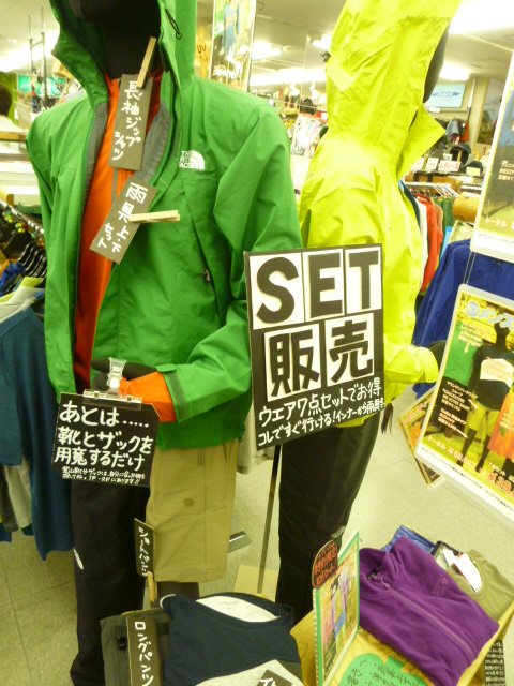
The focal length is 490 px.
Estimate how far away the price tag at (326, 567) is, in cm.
105.0
